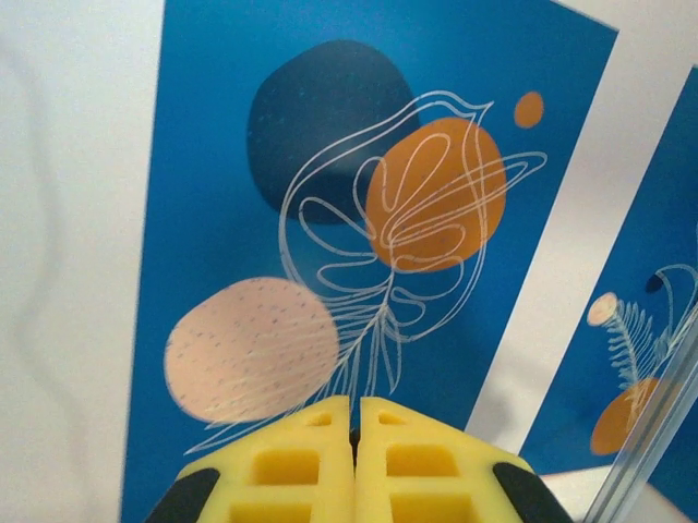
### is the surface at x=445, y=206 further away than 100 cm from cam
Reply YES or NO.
NO

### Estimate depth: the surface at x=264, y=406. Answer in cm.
about 45.6 cm

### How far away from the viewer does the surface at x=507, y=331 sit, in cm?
about 53.8 cm

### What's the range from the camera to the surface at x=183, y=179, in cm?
about 34.3 cm

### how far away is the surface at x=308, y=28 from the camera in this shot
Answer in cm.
about 33.3 cm

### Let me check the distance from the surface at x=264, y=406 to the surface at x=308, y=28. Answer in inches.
about 14.3 in

